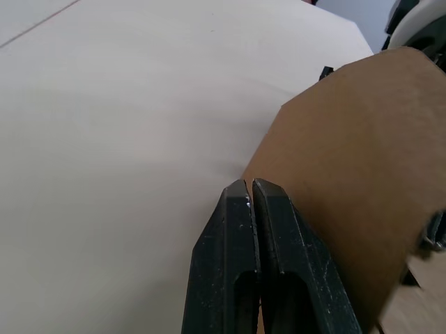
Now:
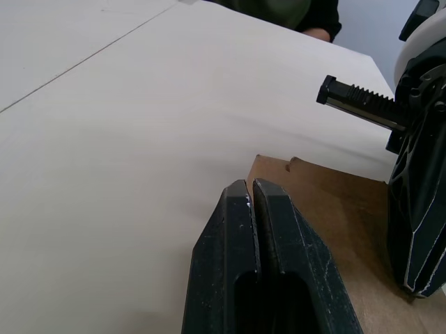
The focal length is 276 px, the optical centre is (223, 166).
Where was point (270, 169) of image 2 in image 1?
[290, 129]
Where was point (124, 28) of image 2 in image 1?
out of view
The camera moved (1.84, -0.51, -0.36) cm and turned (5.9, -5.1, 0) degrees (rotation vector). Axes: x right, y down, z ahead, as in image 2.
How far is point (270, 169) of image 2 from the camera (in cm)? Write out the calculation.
Same point in image 1: (290, 129)
Lens distortion: small
With the camera's turn undone = (290, 129) rotated by (-5.9, 5.1, 0) degrees = (316, 157)
Shift in x = 316 − 270 = 46 px
Pixels from centre = 316 − 223 = 93 px
Depth = (focal length × move right − pixels from centre × move ahead) / shift = (276 × 1.84 − 93 × (-0.36)) / 46 = (507.84 − (-33.48)) / 46 = 541.32 / 46 = 11.8 cm
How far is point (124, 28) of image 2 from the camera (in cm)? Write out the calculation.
Same point in image 1: out of view, so can't triangulate
Depth ≈ 36.9 cm
